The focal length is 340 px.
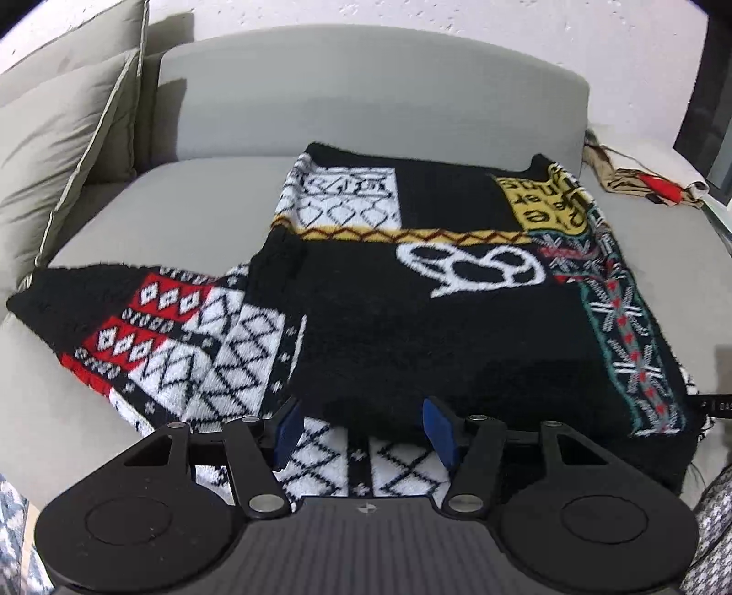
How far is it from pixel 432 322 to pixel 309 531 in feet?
0.780

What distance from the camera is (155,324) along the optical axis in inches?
9.62

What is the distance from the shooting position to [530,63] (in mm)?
449

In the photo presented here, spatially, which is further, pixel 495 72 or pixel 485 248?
pixel 495 72

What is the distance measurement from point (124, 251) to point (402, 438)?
1.402ft

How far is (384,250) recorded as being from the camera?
14.48 inches

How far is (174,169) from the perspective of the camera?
0.544 m

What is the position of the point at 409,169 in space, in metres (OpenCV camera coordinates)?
(0.060, -0.235, 0.488)

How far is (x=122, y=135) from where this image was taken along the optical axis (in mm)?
507

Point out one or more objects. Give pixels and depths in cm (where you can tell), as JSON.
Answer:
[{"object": "cushions", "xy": [60, 137]}, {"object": "grey sofa", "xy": [366, 105], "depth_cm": 52.3}]

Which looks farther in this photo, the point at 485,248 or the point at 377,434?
the point at 485,248

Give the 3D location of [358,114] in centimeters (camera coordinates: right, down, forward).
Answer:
(-2.1, -37.2, 53.2)

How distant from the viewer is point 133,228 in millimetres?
409

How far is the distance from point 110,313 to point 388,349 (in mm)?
259

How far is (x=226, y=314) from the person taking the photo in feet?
0.832

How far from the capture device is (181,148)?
57.9cm

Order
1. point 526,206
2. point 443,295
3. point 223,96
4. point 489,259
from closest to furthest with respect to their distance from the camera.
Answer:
point 443,295, point 489,259, point 526,206, point 223,96

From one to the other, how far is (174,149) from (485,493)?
80.1 cm
